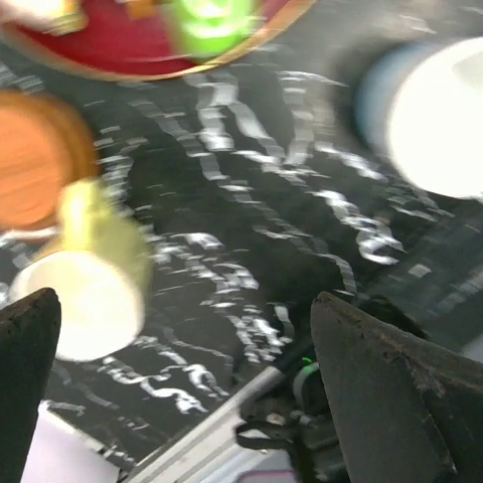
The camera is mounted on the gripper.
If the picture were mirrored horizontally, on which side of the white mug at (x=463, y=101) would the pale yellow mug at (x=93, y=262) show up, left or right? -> Right
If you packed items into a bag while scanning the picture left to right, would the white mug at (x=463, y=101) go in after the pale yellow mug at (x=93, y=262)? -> Yes
